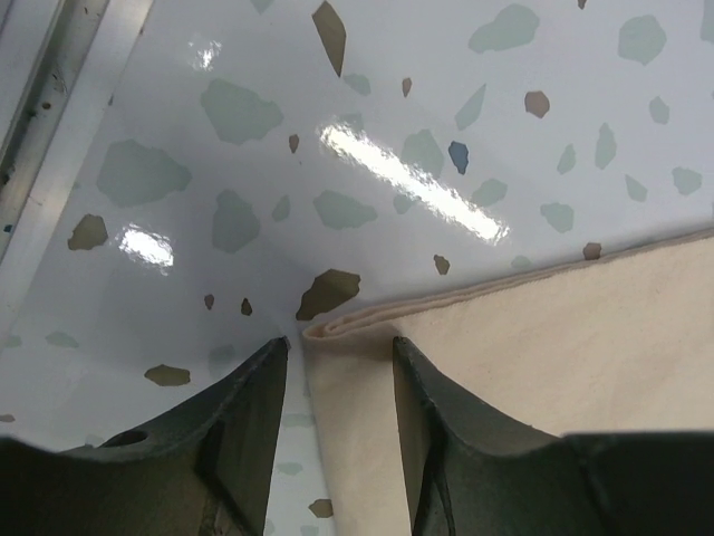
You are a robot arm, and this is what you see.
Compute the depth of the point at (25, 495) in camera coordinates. Looking through the camera, the point at (25, 495) is about 3.5 centimeters away.
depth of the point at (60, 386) Measured from the camera, the point at (60, 386) is 13.6 centimeters away.
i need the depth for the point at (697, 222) The point at (697, 222) sits 18.0 centimeters from the camera.
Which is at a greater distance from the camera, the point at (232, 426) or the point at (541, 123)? Of the point at (232, 426) and the point at (541, 123), the more distant from the viewpoint is the point at (541, 123).
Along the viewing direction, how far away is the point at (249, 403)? The z-distance from the camera to the point at (249, 403) is 9.5 centimeters.
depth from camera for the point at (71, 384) The point at (71, 384) has a depth from the camera of 13.7 centimeters.
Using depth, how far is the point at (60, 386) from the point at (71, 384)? A straight line from the point at (60, 386) to the point at (71, 384) would be 0.3 centimeters long.
